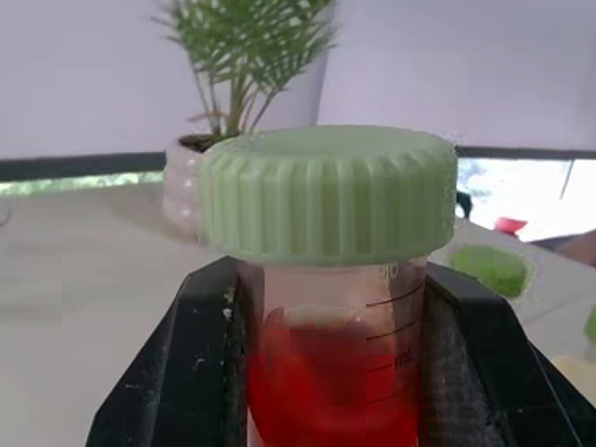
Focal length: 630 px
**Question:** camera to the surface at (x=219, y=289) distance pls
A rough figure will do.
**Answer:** about 3 inches

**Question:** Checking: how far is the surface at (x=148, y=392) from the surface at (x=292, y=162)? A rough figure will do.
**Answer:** about 1 inch

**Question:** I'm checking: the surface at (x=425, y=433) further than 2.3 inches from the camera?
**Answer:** yep

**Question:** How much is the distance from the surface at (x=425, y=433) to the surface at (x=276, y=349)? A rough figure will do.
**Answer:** about 1 inch

